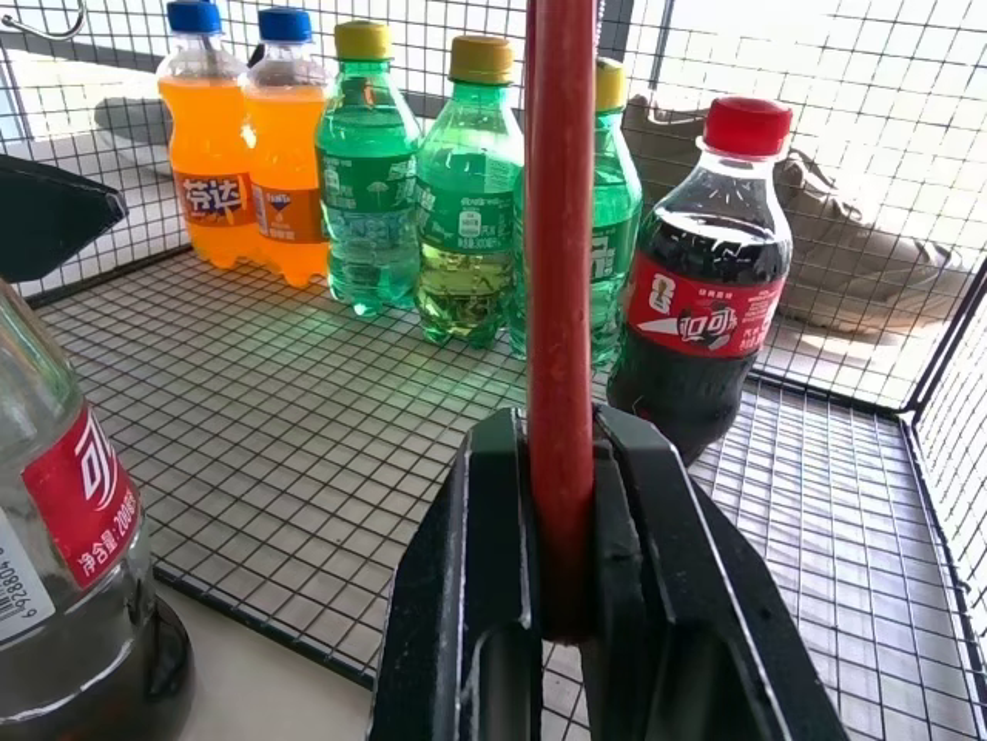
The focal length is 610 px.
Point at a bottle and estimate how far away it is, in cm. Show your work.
Pixel: (714, 243)
Endpoints: (635, 251), (777, 299)
Size in the image = √((777 - 635)² + (299 - 251)²) = 150 px
Actual size ≈ 5.7 cm
Depth = focal length × actual size / size in the image = 610 × 5.7 / 150 = 23.2 cm
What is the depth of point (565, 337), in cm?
6.5
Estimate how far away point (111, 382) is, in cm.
30.3
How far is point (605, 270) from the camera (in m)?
0.289
